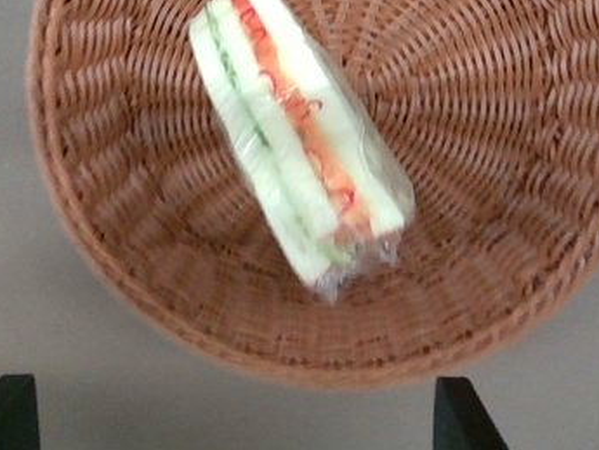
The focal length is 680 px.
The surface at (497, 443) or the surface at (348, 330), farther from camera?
the surface at (348, 330)
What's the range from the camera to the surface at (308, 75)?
274 millimetres
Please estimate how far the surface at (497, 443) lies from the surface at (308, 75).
185 millimetres
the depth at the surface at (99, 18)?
319 millimetres
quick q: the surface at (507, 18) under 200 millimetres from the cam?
no
